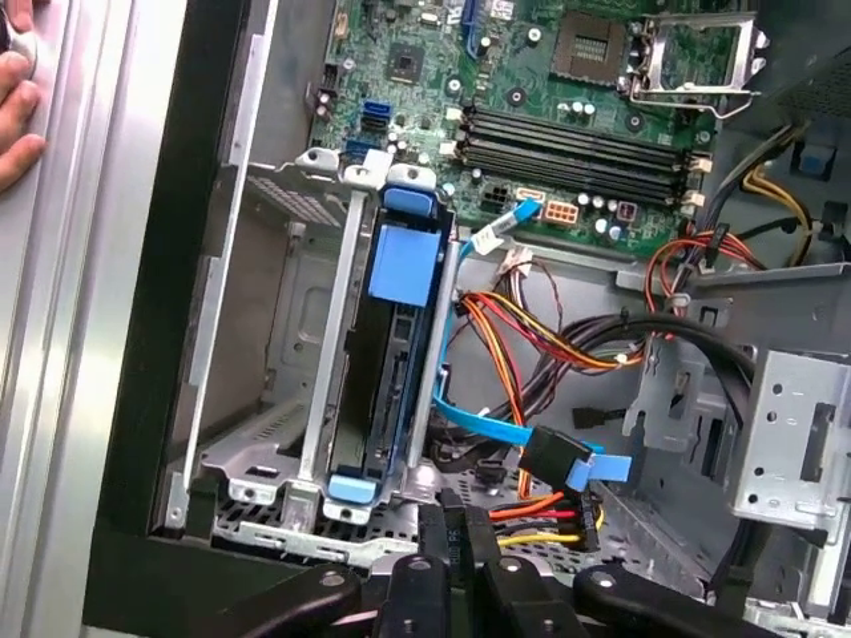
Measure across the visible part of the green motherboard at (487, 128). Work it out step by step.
Actual size ~ 24.7 cm
Opposite edges: (313, 128), (714, 128)
Size in pixels = 714 - 313 = 401 px
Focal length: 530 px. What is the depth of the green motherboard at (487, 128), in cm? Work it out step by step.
Depth = focal length * actual size / size in pixels = 530 * 24.7 / 401 = 32.6 cm
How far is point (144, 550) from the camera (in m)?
0.175
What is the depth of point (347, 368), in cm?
19.3
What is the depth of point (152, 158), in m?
0.343
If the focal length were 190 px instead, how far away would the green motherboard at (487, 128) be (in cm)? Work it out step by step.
Depth = focal length * actual size / size in pixels = 190 * 24.7 / 401 = 11.7 cm
